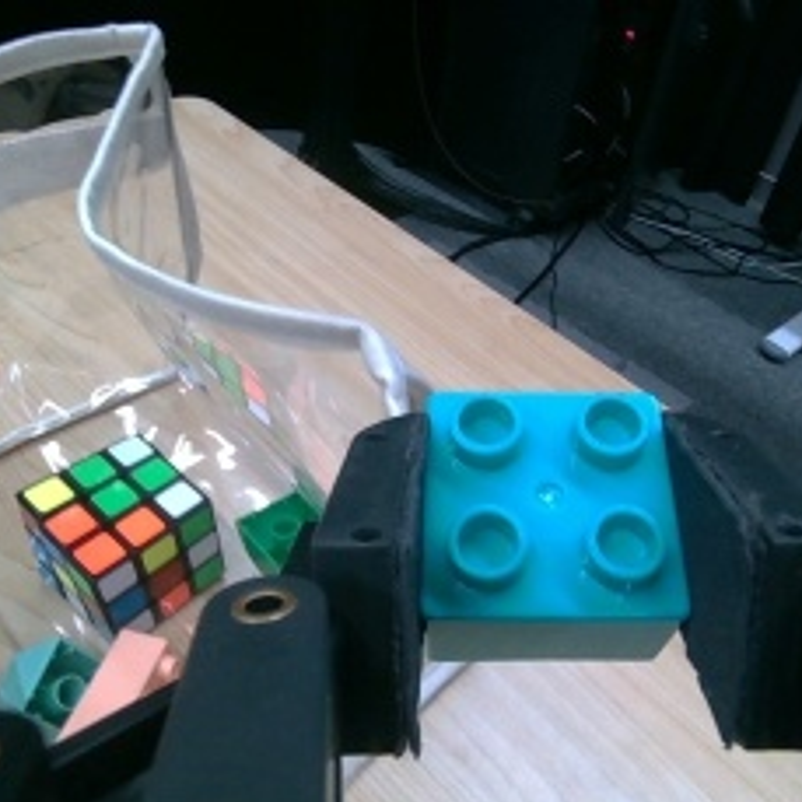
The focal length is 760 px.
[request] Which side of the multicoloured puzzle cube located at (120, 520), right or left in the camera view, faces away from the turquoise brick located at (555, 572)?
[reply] left
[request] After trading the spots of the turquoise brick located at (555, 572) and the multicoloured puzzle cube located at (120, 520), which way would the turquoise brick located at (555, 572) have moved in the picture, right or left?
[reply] left
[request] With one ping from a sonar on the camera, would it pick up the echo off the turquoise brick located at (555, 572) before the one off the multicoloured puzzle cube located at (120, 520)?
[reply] yes
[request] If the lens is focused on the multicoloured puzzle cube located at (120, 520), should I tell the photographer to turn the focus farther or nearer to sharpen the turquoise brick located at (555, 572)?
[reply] nearer
